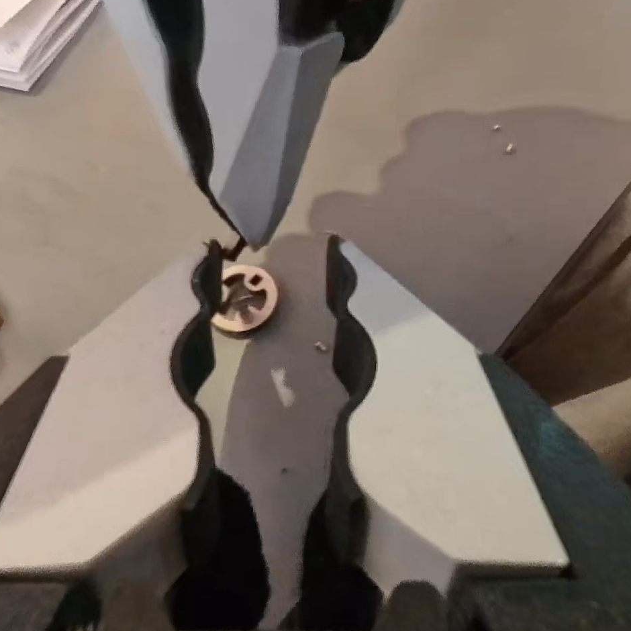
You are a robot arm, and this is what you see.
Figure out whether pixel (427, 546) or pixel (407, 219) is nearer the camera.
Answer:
Pixel (427, 546).
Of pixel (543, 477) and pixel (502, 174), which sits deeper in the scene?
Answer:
Pixel (502, 174).
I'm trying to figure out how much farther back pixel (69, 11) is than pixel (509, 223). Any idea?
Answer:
5.9 cm.
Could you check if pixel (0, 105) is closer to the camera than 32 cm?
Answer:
Yes.
